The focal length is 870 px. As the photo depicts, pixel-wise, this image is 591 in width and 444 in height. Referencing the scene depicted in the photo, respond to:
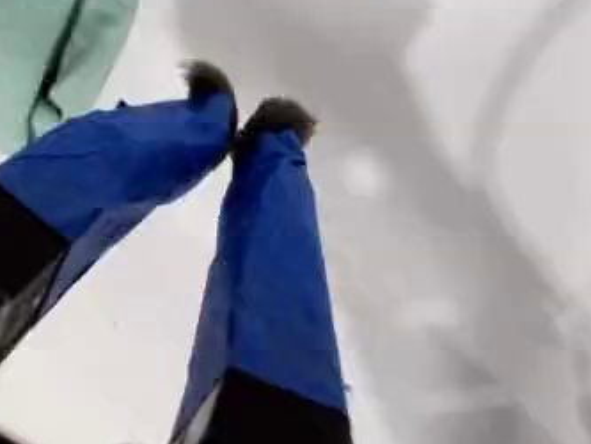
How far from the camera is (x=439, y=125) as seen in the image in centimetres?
27.2

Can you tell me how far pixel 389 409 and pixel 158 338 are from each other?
0.308 feet

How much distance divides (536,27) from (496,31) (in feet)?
0.037

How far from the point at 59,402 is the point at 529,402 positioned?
19.4 cm

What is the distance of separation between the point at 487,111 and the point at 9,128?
0.573 ft

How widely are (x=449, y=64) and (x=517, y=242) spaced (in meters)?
0.059

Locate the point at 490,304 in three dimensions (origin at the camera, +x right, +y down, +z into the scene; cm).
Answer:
(6.2, 2.6, 28.6)

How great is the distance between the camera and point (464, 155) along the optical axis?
10.73 inches

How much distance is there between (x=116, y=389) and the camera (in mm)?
358

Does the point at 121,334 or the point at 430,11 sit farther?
the point at 121,334

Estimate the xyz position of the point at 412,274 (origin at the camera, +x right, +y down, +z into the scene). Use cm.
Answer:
(3.9, 1.7, 29.3)

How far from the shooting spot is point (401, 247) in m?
0.291

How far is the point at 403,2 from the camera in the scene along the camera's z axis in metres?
0.262

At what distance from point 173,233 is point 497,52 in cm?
13.7

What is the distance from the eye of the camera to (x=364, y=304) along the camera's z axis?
0.998 feet

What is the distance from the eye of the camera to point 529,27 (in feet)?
0.829

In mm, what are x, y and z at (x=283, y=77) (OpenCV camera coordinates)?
(-4, -48, 284)

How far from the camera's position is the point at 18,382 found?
37.7 centimetres

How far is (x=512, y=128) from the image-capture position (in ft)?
0.869

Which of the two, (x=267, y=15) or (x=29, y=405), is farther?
(x=29, y=405)
